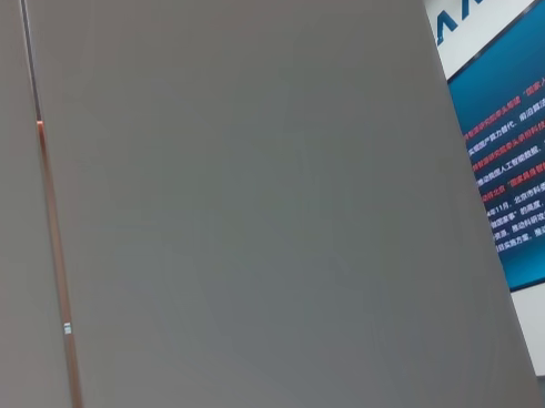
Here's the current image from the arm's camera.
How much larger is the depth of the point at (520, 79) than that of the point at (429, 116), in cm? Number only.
466.4
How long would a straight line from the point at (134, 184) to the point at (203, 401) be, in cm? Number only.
17.3
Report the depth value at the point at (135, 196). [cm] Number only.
52.8
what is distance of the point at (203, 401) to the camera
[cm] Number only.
49.7
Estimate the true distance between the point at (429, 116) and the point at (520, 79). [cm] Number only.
509.3
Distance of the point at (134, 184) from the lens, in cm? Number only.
53.0
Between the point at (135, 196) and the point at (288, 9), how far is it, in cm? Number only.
24.8
